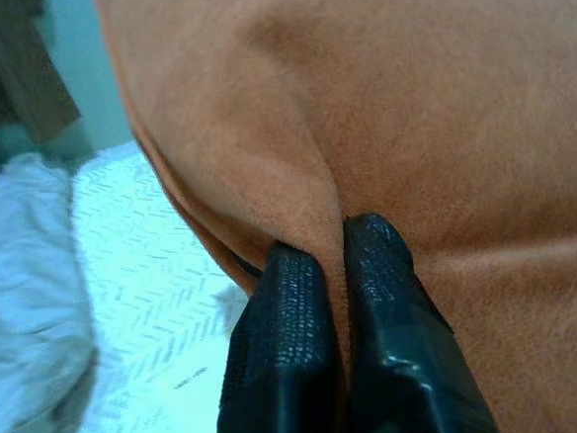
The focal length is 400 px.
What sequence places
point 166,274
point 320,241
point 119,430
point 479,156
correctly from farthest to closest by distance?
point 166,274 → point 119,430 → point 479,156 → point 320,241

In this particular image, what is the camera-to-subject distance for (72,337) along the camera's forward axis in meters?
0.466

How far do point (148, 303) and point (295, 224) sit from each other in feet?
1.674

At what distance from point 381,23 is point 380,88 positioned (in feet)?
0.061

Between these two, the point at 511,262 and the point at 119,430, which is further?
the point at 119,430

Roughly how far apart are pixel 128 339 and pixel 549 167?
0.498 metres

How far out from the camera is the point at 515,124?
0.326ft

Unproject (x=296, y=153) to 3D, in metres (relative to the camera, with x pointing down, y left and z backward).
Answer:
(-0.014, -0.002, -0.091)

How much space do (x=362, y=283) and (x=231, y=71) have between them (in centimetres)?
6.3

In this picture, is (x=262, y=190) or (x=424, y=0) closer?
(x=262, y=190)

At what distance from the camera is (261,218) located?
0.083 metres

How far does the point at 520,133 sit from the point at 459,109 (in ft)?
0.054

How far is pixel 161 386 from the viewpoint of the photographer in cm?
43.2

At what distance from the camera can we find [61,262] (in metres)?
0.602

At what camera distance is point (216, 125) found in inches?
3.78

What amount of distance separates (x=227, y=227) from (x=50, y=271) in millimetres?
585

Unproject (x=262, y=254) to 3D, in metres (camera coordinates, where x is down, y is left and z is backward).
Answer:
(0.009, 0.006, -0.095)

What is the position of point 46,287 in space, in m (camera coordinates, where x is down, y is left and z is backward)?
(0.097, 0.332, -0.553)

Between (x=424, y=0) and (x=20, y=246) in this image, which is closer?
(x=424, y=0)

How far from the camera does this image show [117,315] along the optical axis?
52.6cm

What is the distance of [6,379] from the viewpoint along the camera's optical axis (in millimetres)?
401

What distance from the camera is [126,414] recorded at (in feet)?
1.348

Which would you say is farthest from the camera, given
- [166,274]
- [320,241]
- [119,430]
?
[166,274]
